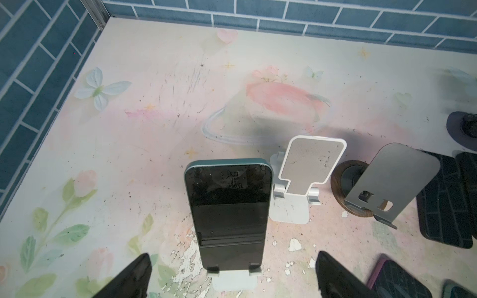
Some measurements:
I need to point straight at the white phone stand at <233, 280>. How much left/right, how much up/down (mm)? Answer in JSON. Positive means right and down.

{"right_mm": 1, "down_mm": 164}

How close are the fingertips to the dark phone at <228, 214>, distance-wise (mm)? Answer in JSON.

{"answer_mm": 56}

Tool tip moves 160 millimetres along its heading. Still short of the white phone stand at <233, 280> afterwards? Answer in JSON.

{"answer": false}

